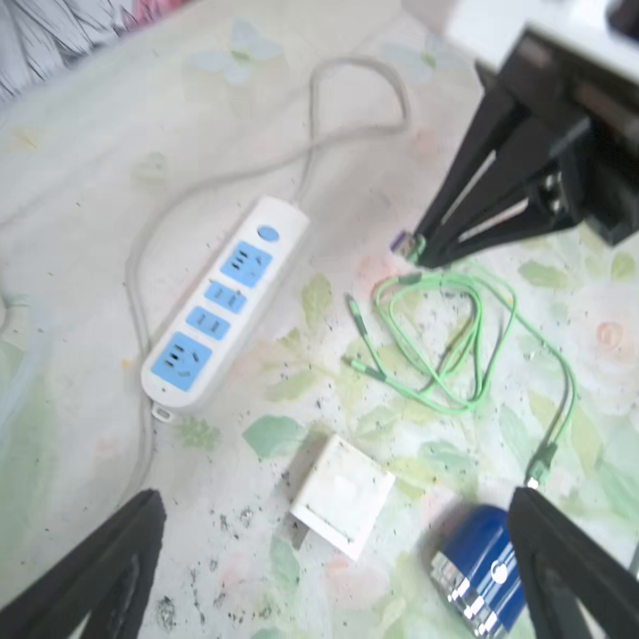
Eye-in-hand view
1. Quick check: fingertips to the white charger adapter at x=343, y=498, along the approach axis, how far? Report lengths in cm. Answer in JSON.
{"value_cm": 10.1}
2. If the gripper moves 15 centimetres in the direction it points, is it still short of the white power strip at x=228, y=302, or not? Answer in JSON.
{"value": true}
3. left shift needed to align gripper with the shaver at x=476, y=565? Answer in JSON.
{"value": false}
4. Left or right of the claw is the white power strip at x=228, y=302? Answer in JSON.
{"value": "left"}
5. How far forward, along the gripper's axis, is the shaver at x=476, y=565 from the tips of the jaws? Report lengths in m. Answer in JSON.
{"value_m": 0.074}
